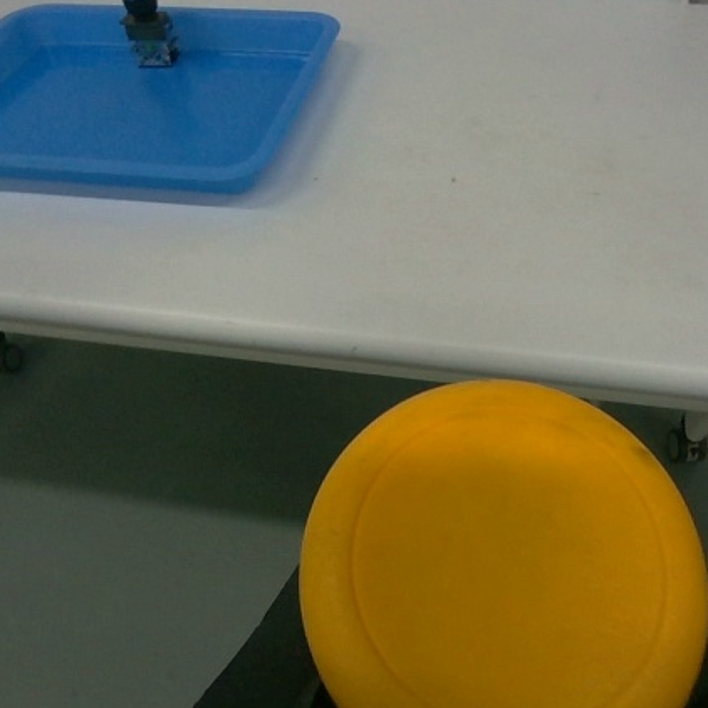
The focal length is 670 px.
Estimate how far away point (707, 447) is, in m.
1.12
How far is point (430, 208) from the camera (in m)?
0.47
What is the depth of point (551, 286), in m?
0.41
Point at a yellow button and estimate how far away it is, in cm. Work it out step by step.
Location: (504, 574)
Edge pixels: (301, 562), (703, 562)
Size in pixels = 703 - 301 = 402 px
Actual size ≈ 4.0 cm
Distance from the camera = focal length * actual size / size in pixels = 670 * 4.0 / 402 = 6.7 cm
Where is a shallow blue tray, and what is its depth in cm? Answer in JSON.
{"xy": [49, 98], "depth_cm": 58.5}
